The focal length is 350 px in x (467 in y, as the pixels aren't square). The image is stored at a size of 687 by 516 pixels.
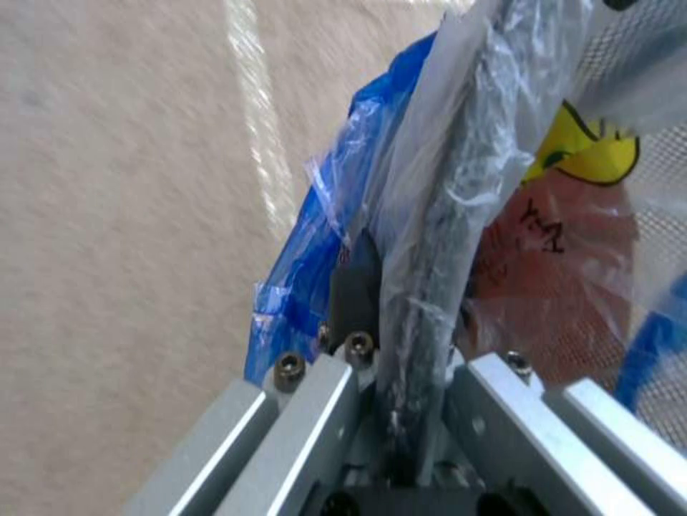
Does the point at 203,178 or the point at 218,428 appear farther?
the point at 203,178

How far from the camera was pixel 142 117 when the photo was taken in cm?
39.1

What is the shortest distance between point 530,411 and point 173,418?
37.8cm

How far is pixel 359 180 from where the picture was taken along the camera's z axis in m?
0.139

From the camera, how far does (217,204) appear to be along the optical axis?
417mm

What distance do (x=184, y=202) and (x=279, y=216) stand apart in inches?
4.47

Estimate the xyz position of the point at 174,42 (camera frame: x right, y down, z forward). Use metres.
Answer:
(-0.204, -0.193, 0.419)

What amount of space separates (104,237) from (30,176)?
0.075 metres

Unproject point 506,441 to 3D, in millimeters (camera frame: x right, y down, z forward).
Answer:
(35, 30, 74)

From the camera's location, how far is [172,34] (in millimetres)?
419

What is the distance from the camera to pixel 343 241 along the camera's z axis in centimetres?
14.2

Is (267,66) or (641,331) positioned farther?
(267,66)

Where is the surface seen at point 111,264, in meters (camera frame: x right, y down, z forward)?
(-0.239, 0.006, 0.357)

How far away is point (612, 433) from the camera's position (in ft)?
0.226

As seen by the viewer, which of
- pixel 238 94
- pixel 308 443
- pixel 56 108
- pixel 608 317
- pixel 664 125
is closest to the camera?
pixel 308 443

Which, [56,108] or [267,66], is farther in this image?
[267,66]

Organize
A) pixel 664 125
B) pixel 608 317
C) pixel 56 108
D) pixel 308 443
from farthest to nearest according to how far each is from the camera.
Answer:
pixel 56 108, pixel 608 317, pixel 664 125, pixel 308 443

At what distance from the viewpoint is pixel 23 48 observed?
1.139 feet

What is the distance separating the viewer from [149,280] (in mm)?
371

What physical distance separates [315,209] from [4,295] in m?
0.343

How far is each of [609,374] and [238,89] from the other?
1.433ft

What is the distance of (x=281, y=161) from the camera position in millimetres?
465

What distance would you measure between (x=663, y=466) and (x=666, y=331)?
0.142 metres
